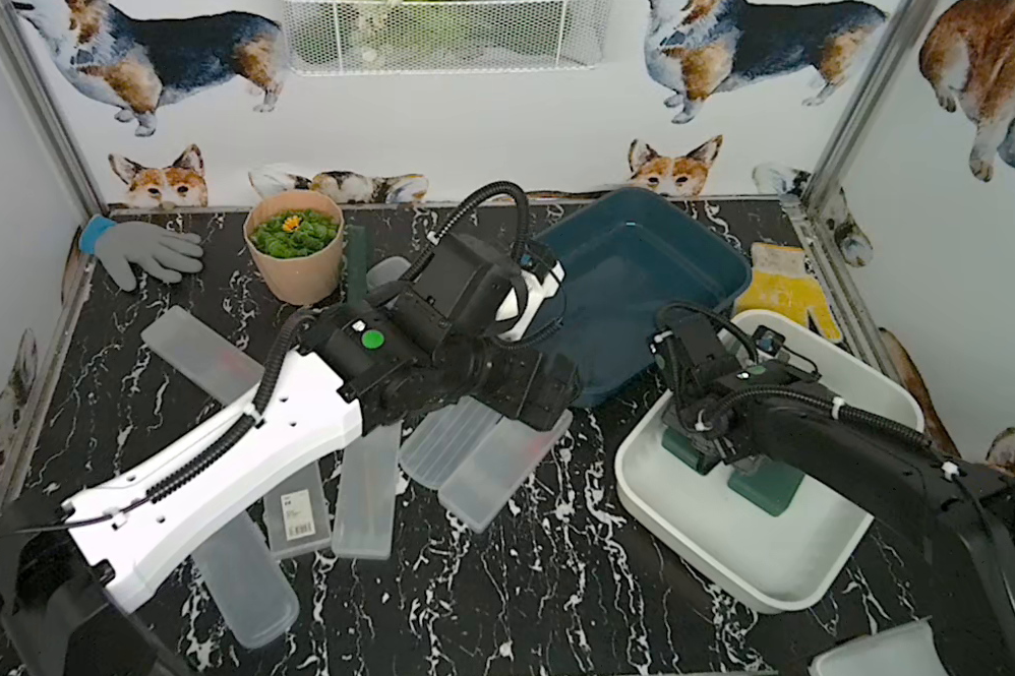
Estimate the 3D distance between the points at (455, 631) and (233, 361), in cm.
45.0
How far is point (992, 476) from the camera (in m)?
0.49
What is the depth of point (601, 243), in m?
1.17
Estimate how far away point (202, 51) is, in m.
1.07
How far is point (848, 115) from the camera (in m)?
1.14
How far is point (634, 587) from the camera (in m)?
0.86
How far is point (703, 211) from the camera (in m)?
1.24
